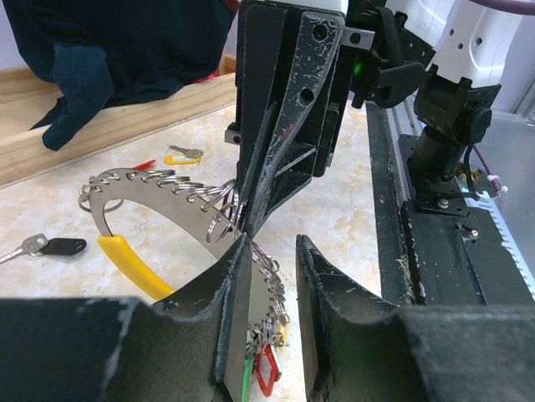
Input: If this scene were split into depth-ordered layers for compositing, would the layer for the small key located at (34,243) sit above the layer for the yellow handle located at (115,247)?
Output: no
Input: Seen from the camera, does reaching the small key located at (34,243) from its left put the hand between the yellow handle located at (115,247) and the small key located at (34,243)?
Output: no
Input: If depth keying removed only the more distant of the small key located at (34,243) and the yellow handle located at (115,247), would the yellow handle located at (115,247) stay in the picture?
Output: yes
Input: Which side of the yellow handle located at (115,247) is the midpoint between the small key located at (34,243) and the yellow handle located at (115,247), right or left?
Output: left
